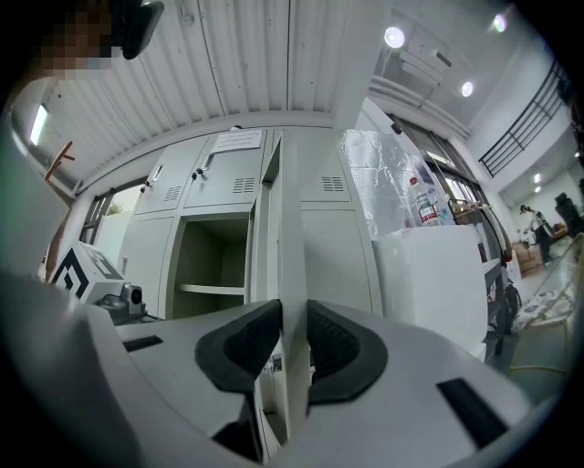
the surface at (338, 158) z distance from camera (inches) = 19.2
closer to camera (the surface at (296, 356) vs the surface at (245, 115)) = surface at (296, 356)
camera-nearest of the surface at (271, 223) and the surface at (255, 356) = surface at (255, 356)
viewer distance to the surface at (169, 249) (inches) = 13.0
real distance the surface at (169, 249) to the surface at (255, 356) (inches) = 17.3
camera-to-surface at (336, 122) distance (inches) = 47.0
